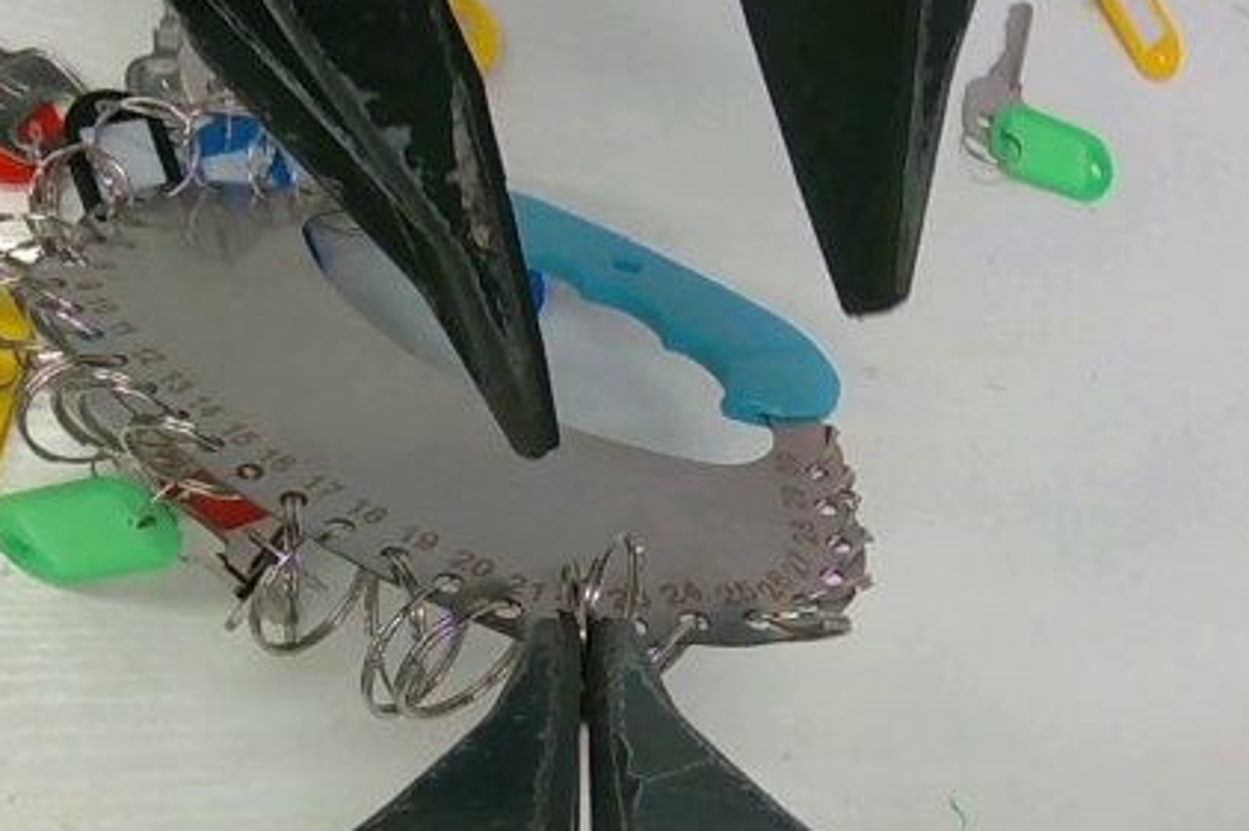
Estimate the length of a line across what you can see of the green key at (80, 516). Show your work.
Physical span ≈ 2.0 cm
Edge pixels: (74, 479), (92, 581)
Span in the image = √((92 − 74)² + (581 − 479)²) = 104 px
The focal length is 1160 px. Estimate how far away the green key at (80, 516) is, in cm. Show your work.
Depth = focal length × physical span / span in the image = 1160 × 2.0 / 104 = 22.3 cm
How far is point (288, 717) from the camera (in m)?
0.251
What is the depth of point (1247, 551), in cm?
36.7
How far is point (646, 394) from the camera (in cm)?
29.2
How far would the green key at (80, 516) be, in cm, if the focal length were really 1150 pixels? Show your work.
Depth = focal length × physical span / span in the image = 1150 × 2.0 / 104 = 22.1 cm
